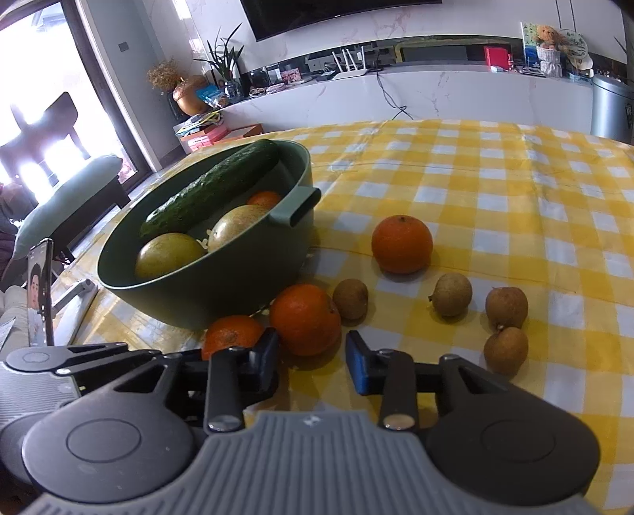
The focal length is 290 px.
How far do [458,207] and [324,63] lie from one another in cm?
187.6

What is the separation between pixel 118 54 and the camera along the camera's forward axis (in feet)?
5.518

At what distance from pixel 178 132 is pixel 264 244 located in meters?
2.310

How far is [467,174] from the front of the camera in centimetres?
27.9

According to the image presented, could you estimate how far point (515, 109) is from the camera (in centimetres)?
110.2

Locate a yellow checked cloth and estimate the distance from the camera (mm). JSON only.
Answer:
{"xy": [515, 190], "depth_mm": 238}

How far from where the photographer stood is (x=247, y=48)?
1.702m

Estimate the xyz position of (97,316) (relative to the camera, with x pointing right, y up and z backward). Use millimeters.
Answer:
(-264, -61, -294)

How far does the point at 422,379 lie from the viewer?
3.32 inches

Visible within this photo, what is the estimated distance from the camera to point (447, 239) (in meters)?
0.223

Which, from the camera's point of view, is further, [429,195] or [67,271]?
[67,271]

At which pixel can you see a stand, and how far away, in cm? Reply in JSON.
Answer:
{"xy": [75, 311], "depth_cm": 31.1}

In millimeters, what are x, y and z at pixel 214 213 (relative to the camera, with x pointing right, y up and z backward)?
(-92, 51, -268)

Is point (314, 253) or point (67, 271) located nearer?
point (314, 253)

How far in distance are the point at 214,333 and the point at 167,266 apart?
9.4 cm

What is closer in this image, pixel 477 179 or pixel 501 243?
pixel 501 243

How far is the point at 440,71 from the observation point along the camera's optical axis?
1.174 meters

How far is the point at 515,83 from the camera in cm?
101.0

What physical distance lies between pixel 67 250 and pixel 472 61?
226.7 centimetres
